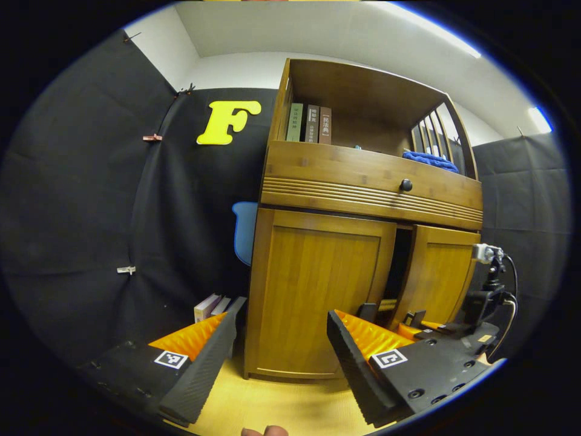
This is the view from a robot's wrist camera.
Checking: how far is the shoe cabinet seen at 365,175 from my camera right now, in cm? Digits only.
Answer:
34
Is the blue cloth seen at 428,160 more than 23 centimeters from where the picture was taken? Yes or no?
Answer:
Yes.
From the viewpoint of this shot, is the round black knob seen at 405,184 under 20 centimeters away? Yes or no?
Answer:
No.
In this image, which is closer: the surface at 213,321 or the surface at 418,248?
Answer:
surface at 213,321
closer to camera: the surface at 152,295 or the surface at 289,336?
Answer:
surface at 289,336
